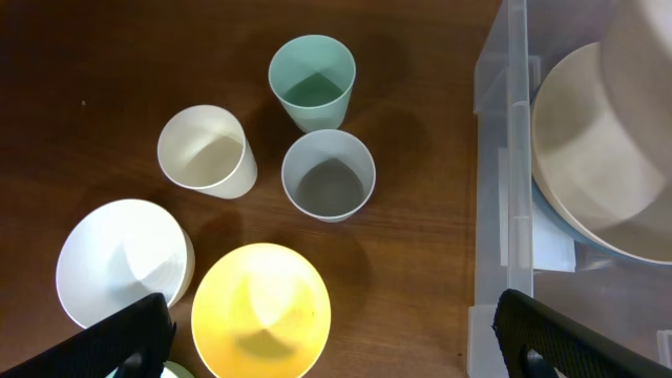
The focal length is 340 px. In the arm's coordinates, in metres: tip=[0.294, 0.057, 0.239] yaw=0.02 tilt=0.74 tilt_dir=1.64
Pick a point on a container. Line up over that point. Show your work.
Container: at (607, 294)
Spot straight below the gripper: (347, 294)
Gap right in the image ~ 0.251 m
Gap up in the image ~ 0.001 m
Image right, in the arm's axes = (cos(yaw), sin(yaw)) = (cos(0.02), sin(0.02)) = (1.000, 0.020)
Image up, in the arm's axes = (-sin(yaw), cos(yaw)) = (-0.020, 1.000)
Move = gap right * image right + gap up * image up = 0.251 * (1.000, 0.020) + 0.001 * (-0.020, 1.000) = (0.251, 0.006) m
Goal = tip + move = (0.294, 0.057) + (0.251, 0.006) = (0.545, 0.063) m
Length of the move = sqrt(0.251**2 + 0.006**2) = 0.251 m
Lined up before the move (within 0.02 m)? 0.251 >= 0.02, so no
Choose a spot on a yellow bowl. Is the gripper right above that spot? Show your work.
Yellow bowl: at (263, 310)
Spot straight below the gripper: (347, 294)
Gap right in the image ~ -0.082 m
Gap up in the image ~ -0.014 m
Image right, in the arm's axes = (cos(yaw), sin(yaw)) = (cos(0.02), sin(0.02)) = (1.000, 0.020)
Image up, in the arm's axes = (-sin(yaw), cos(yaw)) = (-0.020, 1.000)
Move = gap right * image right + gap up * image up = -0.082 * (1.000, 0.020) + (-0.014) * (-0.020, 1.000) = (-0.082, -0.016) m
Goal = tip + move = (0.294, 0.057) + (-0.082, -0.016) = (0.212, 0.041) m
Length of the move = sqrt((-0.082)**2 + (-0.016)**2) = 0.084 m
Lined up (within 0.02 m)? 0.084 >= 0.02, so no
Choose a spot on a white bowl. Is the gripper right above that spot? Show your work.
White bowl: at (127, 252)
Spot straight below the gripper: (347, 294)
Gap right in the image ~ -0.229 m
Gap up in the image ~ 0.041 m
Image right, in the arm's axes = (cos(yaw), sin(yaw)) = (cos(0.02), sin(0.02)) = (1.000, 0.020)
Image up, in the arm's axes = (-sin(yaw), cos(yaw)) = (-0.020, 1.000)
Move = gap right * image right + gap up * image up = -0.229 * (1.000, 0.020) + 0.041 * (-0.020, 1.000) = (-0.230, 0.036) m
Goal = tip + move = (0.294, 0.057) + (-0.230, 0.036) = (0.064, 0.093) m
Length of the move = sqrt((-0.230)**2 + 0.036**2) = 0.233 m
Lined up (within 0.02 m)? 0.233 >= 0.02, so no
